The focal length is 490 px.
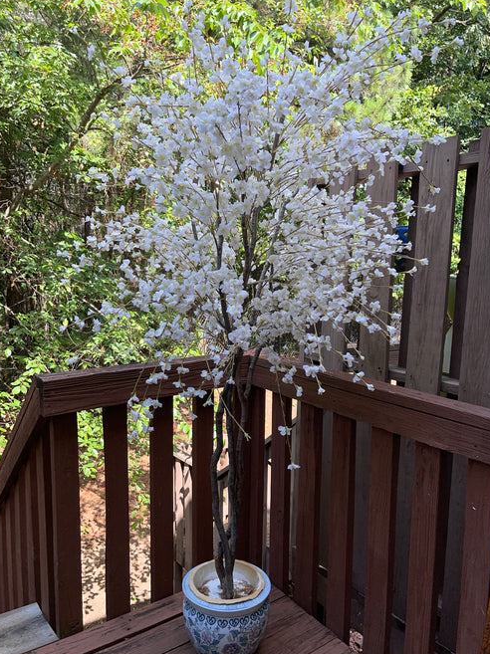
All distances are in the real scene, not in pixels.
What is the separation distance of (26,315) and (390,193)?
3.31m

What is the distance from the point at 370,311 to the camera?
117 cm

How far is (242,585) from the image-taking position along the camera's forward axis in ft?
4.22

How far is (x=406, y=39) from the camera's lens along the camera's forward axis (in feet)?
2.94

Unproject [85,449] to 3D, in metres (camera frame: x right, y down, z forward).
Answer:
(-1.30, 1.00, 3.96)

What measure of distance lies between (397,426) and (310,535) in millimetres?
506

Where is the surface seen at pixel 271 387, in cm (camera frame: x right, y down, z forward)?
(9, 20, 158)

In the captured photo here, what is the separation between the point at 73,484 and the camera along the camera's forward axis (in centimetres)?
132

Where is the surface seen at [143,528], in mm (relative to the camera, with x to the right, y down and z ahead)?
(-830, 1651, 3995)

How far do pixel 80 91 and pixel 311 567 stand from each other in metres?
4.16

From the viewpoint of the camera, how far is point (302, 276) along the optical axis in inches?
43.2

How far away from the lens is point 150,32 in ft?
12.9

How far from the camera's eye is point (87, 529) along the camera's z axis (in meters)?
3.82

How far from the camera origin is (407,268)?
5.62ft

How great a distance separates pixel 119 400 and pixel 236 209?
2.13 ft

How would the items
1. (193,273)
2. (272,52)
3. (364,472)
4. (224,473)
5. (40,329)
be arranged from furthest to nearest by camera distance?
(40,329) > (272,52) > (224,473) > (364,472) > (193,273)

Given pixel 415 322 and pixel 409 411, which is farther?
pixel 415 322

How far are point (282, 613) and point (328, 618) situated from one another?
0.43 ft

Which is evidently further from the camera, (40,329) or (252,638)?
(40,329)

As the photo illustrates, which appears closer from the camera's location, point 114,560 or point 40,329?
point 114,560

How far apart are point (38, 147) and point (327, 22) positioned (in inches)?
137

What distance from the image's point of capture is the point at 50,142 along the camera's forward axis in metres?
4.22

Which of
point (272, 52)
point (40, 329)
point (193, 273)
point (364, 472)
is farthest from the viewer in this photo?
point (40, 329)
